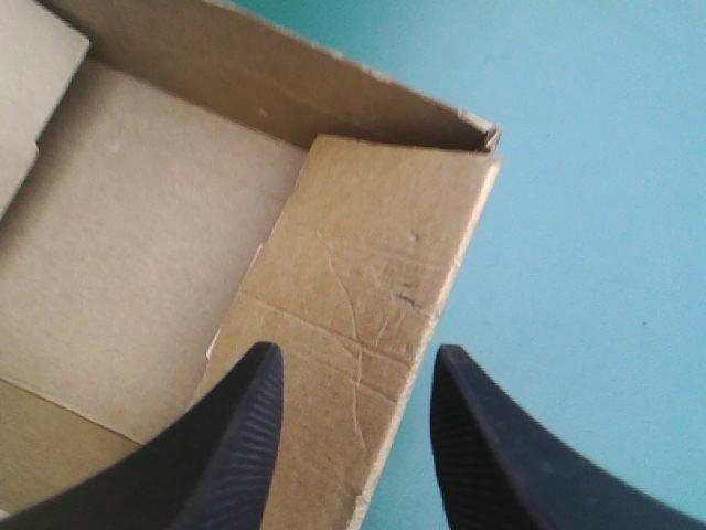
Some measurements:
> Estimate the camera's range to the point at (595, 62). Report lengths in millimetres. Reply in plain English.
Depth: 320 mm.
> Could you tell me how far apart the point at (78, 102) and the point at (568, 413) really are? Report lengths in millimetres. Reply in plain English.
317 mm
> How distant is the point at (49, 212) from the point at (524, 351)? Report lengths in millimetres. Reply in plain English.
Around 269 mm, point to point.
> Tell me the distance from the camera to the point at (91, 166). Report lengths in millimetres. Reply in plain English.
304 mm.
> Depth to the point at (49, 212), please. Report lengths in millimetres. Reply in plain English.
Depth: 299 mm.
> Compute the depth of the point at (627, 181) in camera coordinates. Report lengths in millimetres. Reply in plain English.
It's about 310 mm away.
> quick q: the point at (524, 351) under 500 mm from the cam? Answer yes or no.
yes
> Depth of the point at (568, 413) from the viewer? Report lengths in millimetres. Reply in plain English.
The camera is 291 mm from the point at (568, 413).
